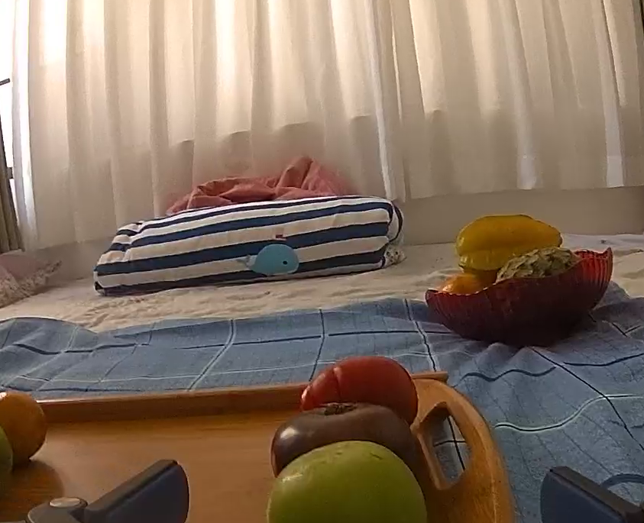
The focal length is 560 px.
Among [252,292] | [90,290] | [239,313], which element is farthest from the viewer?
[90,290]

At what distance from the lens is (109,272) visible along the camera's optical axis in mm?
1284

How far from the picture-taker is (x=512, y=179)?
1.696 metres

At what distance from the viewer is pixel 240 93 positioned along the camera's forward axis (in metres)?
1.777

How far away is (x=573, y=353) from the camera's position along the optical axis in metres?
0.475

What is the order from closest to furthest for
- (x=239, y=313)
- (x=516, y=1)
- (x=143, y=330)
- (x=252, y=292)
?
(x=143, y=330) < (x=239, y=313) < (x=252, y=292) < (x=516, y=1)

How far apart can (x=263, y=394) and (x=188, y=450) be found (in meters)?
0.078

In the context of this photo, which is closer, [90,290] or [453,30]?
[90,290]

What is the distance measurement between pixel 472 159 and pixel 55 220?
1.396m

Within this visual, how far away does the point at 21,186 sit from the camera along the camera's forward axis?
5.932ft

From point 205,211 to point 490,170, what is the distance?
88.6 cm

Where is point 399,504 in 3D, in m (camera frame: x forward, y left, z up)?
(0.174, -0.025, -0.079)

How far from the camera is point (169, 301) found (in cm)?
106.5

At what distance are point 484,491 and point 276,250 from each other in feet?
3.333

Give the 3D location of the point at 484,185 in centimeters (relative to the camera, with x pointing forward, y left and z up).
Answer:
(170.8, -49.7, 24.3)

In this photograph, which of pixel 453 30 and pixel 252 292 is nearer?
pixel 252 292

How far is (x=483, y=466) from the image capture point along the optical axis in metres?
0.222

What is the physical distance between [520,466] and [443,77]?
63.40 inches

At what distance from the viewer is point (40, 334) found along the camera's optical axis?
687 millimetres

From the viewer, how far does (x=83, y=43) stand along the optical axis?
1775 mm

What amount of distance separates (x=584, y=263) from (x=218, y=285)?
0.851m

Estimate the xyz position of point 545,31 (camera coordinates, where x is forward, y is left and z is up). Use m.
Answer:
(1.640, -0.700, 0.762)

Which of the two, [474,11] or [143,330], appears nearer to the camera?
[143,330]
